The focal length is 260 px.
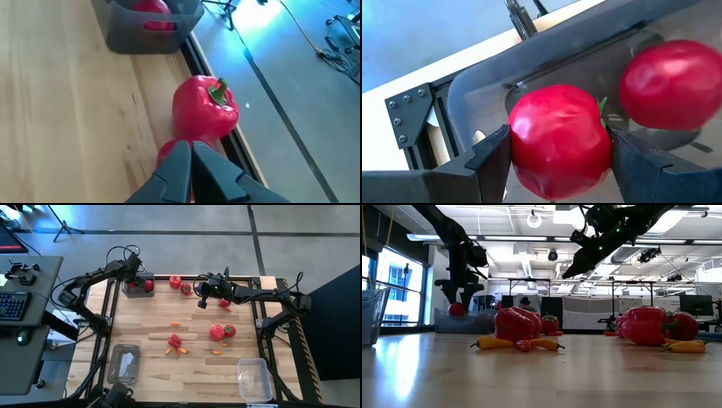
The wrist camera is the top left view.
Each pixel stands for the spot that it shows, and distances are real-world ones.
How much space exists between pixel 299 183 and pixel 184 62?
1418 millimetres

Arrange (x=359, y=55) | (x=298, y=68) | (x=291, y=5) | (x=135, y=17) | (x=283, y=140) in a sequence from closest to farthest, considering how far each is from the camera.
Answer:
(x=135, y=17)
(x=283, y=140)
(x=298, y=68)
(x=359, y=55)
(x=291, y=5)

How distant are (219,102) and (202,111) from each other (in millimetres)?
27

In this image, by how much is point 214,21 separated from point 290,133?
1173 millimetres

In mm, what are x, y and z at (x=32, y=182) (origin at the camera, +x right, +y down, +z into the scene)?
(-141, 77, 238)

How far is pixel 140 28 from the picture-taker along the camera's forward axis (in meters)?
0.354

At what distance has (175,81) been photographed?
39.6 cm

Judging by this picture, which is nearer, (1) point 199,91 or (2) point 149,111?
(1) point 199,91

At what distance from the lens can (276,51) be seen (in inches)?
95.00

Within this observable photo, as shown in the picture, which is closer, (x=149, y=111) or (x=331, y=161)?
(x=149, y=111)

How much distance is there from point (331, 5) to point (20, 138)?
4.423 m

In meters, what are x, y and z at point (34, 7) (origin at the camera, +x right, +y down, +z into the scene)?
(-0.216, -0.139, 0.376)

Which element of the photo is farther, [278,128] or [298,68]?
[298,68]

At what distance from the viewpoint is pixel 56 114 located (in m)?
0.289

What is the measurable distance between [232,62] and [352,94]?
128.0 centimetres

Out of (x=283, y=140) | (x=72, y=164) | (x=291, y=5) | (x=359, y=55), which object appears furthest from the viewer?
(x=291, y=5)

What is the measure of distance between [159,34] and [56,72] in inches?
5.98

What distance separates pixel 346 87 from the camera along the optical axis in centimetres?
248.3

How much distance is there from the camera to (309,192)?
1527 mm

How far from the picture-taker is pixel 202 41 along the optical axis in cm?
203.8

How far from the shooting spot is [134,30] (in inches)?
13.90

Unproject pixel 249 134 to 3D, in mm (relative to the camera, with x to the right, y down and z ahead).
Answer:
(429, 206, 1616)

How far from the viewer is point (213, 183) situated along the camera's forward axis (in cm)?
7.2
